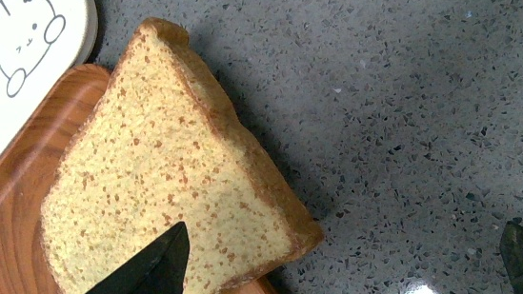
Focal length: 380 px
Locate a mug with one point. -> Not visible.
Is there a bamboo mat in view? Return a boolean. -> False
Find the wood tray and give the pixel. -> (23, 210)
